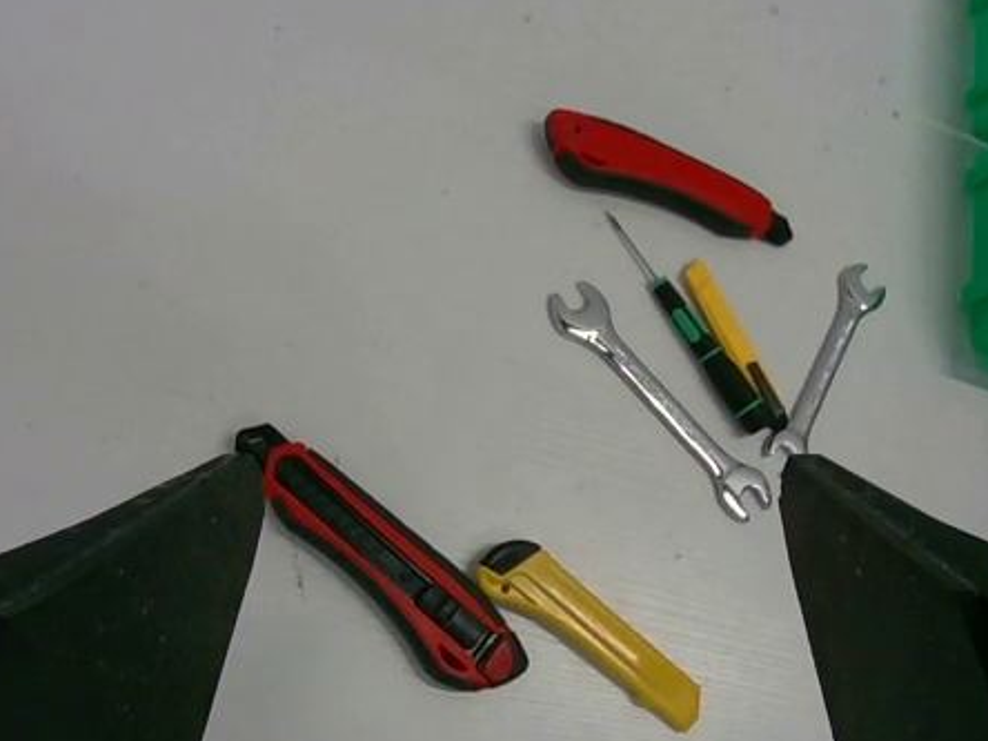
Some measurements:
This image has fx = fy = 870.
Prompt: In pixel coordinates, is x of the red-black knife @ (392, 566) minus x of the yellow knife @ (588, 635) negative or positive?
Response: negative

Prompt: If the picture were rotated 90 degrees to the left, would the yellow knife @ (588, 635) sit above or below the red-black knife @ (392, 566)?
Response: above

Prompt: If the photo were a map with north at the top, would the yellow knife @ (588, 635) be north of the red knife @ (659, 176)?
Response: no

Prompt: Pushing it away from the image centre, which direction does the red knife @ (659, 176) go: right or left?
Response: right

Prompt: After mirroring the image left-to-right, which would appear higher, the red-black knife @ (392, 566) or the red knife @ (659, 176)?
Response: the red knife

